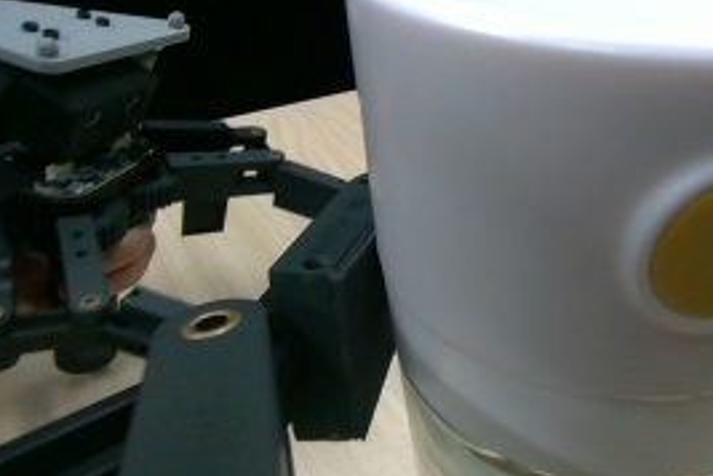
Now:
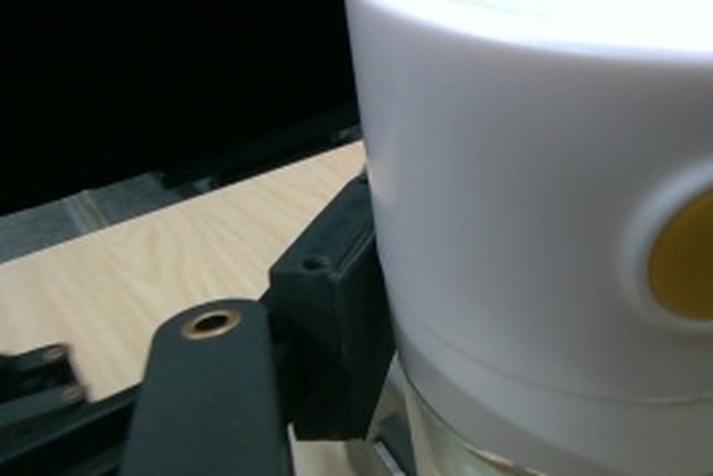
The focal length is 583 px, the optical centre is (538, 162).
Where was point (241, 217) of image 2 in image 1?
[341, 109]
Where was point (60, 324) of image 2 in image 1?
hidden
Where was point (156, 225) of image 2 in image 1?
[270, 109]
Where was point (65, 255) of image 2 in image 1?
hidden
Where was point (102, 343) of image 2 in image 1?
hidden
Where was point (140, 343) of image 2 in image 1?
hidden
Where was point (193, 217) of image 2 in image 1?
[300, 106]
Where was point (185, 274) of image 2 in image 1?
[298, 142]
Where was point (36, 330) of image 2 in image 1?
hidden
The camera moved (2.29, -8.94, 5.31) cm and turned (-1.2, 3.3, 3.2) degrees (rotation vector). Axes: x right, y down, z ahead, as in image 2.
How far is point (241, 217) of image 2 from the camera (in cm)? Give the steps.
Same point in image 1: (341, 109)
Lens distortion: small
With the camera's turn undone = (341, 109) rotated by (1.2, -3.3, -3.2) degrees = (299, 108)
Shift in y = 108 − 217 = -109 px
Pixels from centre = 108 − 162 = -54 px
Depth = (focal length × move down − pixels from centre × move ahead) ÷ shift = (583 × (-8.94) − (-54) × 5.31) ÷ (-109) = (-5212.02 − (-286.74)) ÷ (-109) = -4925.28 ÷ (-109) = 45.2 cm
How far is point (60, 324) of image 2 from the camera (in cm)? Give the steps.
Same point in image 1: hidden, so can't triangulate
Depth ≈ 35.0 cm
